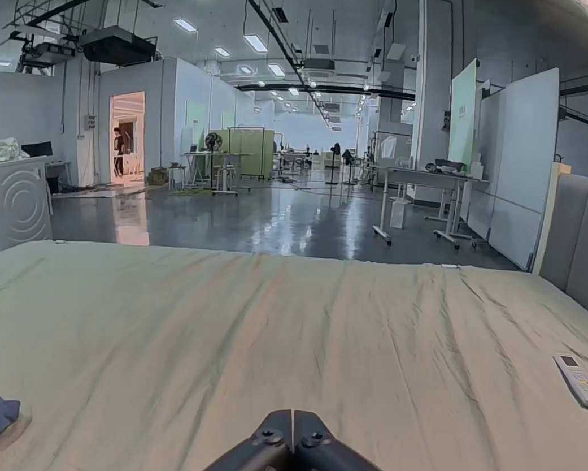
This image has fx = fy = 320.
Is the surface at <68, 164> further back in the scene than the surface at <88, 293>?
A. No
B. Yes
B.

Which would the camera see as farther away: the surface at <480, 171> or the surface at <448, 55>?
A. the surface at <480, 171>
B. the surface at <448, 55>
B.

Check whether the surface at <479, 156> lies at a greater depth than the surface at <525, 119>.
A. No
B. Yes
B.

How far is the surface at <401, 176> from me, looking through this camera?
A. 2.93 metres
B. 5.23 metres
C. 9.32 metres
D. 16.60 metres
A.

